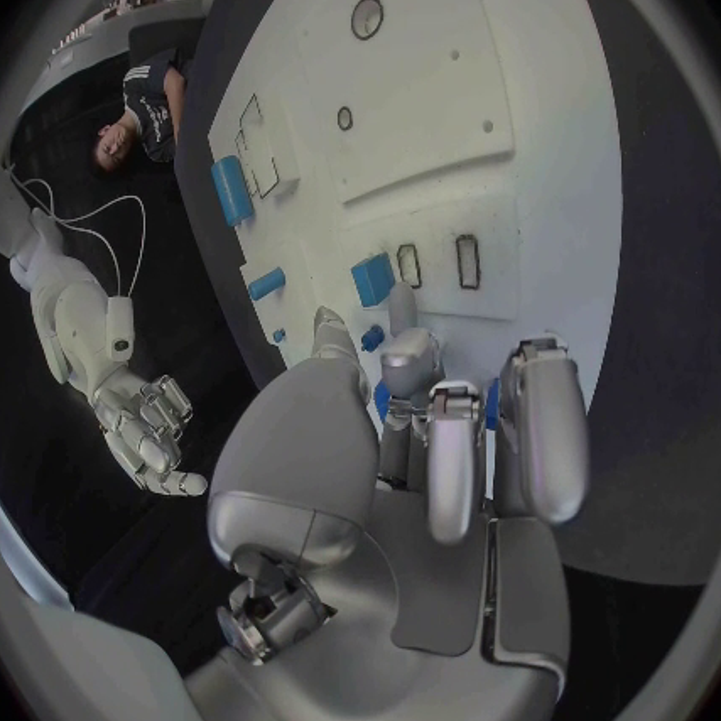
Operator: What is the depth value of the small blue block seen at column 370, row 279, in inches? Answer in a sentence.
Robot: In this image, the depth of the small blue block seen at column 370, row 279 is roughly 5.4 in.
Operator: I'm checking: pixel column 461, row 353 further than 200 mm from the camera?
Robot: No
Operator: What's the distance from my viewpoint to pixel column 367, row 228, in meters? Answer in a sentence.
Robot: Looking through the camera, pixel column 367, row 228 is about 0.148 m away.
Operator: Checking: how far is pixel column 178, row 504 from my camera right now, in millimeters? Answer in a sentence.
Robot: Seen from the camera, pixel column 178, row 504 lies at a depth of 678 mm.
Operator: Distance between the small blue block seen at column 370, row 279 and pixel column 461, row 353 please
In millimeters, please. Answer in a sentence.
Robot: Measured point to point, the small blue block seen at column 370, row 279 and pixel column 461, row 353 are 75 mm apart.
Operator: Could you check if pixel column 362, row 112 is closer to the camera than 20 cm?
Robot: Yes
